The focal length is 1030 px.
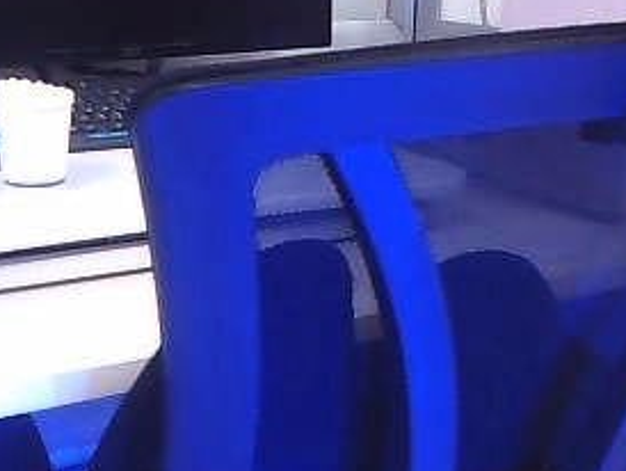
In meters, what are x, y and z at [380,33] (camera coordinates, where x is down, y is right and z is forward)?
(-0.292, 0.096, 1.505)

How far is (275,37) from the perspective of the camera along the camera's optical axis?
50.58 inches

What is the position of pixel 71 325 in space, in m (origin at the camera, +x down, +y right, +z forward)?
(0.070, -0.185, 0.786)

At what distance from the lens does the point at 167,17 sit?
1203 mm

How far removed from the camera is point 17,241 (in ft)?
2.719

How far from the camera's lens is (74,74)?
1190 millimetres

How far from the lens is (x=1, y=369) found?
0.713m

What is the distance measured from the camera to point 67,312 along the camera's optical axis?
2.653 feet

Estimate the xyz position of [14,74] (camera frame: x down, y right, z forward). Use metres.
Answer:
(-0.183, -0.337, 1.151)

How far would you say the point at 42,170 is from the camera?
0.914 metres

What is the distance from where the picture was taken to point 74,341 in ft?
2.496

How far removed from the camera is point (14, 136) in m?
0.896
